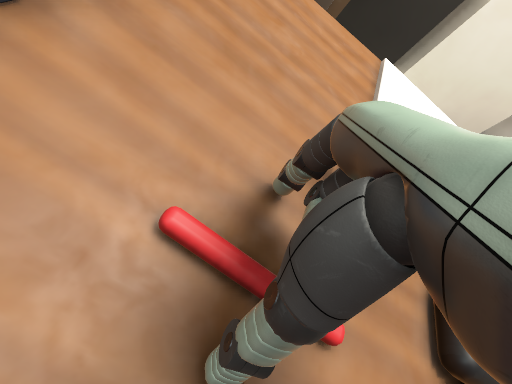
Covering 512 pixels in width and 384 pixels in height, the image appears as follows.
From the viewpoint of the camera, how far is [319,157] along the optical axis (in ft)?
0.57

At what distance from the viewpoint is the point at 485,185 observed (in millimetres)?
66

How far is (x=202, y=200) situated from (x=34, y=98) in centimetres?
12.1

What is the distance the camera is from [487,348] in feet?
0.20

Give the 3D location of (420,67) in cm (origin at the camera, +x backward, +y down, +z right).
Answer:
(-152.9, -62.6, 82.7)

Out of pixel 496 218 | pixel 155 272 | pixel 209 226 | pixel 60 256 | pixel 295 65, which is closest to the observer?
pixel 496 218

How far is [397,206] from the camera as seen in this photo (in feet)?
0.28

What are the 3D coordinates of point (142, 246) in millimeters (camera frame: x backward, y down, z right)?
(-180, 32, -67)

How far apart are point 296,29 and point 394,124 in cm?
38.1

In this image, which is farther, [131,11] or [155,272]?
[131,11]

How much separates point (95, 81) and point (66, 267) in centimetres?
13.2

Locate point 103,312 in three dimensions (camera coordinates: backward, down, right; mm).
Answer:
(-155, 62, -78)

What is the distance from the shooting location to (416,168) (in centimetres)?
8.2

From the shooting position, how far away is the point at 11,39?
19.7 centimetres

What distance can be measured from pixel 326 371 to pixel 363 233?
162 mm

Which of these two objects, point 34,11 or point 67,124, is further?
point 34,11

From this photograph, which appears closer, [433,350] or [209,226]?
[209,226]

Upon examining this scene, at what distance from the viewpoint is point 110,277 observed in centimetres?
16.4

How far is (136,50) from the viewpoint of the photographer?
0.25 metres

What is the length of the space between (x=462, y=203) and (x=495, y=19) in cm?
174.9

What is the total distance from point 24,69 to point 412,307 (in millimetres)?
357

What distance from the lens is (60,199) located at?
0.17 metres

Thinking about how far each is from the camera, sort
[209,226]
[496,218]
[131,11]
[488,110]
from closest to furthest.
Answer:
[496,218]
[209,226]
[131,11]
[488,110]
